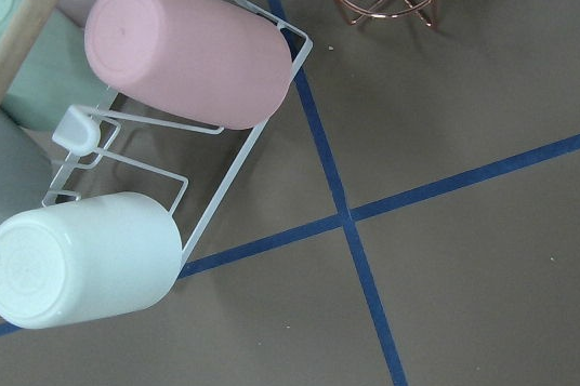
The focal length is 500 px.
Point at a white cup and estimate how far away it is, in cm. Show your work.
Position in the image: (97, 257)
Endpoints: (70, 203), (92, 319)
Span in pixels = sqrt((92 - 70)^2 + (319 - 203)^2) = 118 px
True span: about 6.2 cm
Distance from the camera = focal length * true span / span in pixels = 500 * 6.2 / 118 = 26.3 cm
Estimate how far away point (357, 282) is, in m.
0.367
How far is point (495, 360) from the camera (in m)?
0.343
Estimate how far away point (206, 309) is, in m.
0.391
